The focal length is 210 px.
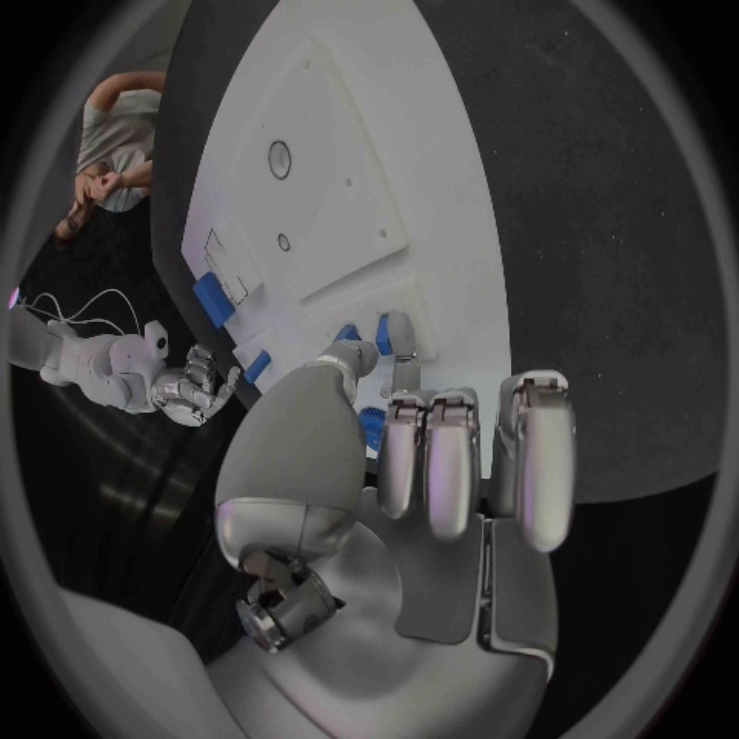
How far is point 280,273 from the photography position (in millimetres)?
155

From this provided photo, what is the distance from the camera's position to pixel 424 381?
168mm

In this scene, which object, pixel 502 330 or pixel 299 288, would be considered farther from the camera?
pixel 299 288

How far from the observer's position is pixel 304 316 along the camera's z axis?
18.8cm

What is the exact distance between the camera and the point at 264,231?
13.6cm

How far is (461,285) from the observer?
110 mm

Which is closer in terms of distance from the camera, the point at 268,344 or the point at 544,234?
the point at 544,234

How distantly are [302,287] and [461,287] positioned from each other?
0.386ft

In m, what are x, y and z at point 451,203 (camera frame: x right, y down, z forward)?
(0.041, -0.068, 0.087)

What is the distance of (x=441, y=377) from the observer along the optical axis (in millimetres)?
159

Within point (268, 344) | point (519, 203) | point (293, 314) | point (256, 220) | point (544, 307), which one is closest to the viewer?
point (519, 203)

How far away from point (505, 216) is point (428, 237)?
4.3 centimetres

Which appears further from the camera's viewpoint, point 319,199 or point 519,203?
point 319,199

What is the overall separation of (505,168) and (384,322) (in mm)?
101

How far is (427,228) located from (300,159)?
8.2cm

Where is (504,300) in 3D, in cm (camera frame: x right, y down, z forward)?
(7.7, -3.2, 10.2)

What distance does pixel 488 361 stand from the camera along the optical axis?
0.425ft

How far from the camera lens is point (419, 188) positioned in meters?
0.089

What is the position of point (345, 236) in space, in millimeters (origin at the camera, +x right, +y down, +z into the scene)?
(-16, -65, 114)

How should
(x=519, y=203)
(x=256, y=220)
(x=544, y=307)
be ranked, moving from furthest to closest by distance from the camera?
(x=256, y=220) > (x=544, y=307) > (x=519, y=203)

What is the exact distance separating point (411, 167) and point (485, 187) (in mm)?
38

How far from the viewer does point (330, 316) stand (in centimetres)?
16.1

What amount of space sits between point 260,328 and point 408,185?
0.221 metres
